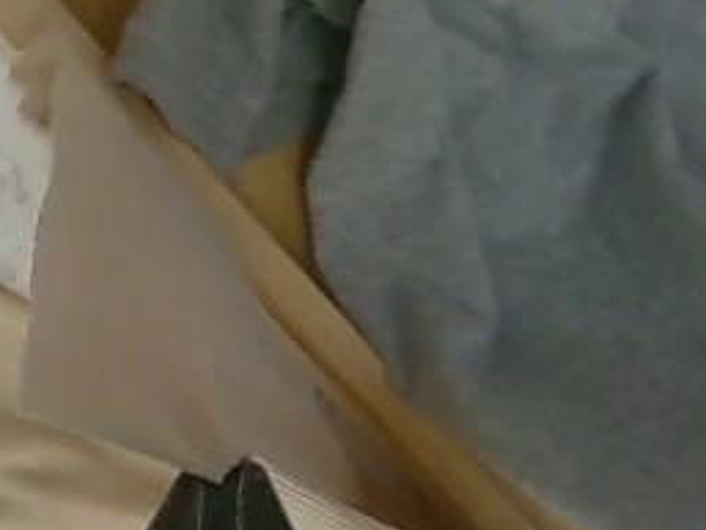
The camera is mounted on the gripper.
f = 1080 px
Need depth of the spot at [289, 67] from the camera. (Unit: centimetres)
The spot at [289, 67] sits about 33.3 centimetres away.
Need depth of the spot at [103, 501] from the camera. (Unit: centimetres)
The spot at [103, 501] sits about 35.8 centimetres away.
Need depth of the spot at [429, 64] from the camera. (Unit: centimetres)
The spot at [429, 64] sits about 34.6 centimetres away.
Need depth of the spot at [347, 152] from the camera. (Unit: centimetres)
The spot at [347, 152] sits about 34.4 centimetres away.
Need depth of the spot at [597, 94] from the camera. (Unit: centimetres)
The spot at [597, 94] sits about 39.2 centimetres away.
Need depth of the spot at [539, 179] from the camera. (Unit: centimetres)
The spot at [539, 179] sits about 39.6 centimetres away.
